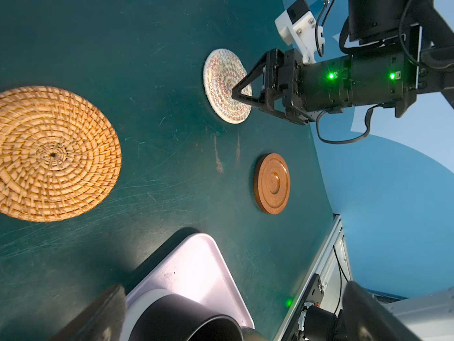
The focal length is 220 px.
(1) Tell the distance of the fingers tips to the brown coaster at <271, 175>.
Options: 62.5cm | 17.1cm | 32.7cm
Solution: 32.7cm
